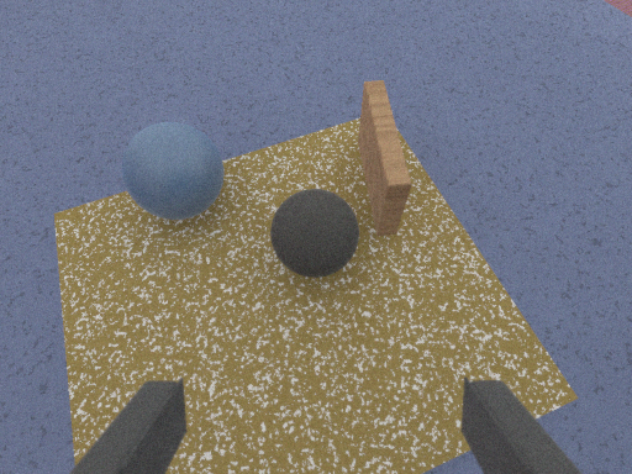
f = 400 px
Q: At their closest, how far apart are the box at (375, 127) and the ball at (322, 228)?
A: 17 millimetres
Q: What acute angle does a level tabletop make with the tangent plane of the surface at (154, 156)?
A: 22°
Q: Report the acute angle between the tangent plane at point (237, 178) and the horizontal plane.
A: 0°
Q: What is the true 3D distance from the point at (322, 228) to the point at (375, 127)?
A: 79 millimetres
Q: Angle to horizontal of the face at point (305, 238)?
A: 37°
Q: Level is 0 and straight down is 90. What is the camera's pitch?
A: 61°
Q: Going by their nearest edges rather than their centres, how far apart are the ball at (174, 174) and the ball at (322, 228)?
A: 47 millimetres
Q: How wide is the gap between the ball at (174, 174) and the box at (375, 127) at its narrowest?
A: 104 millimetres
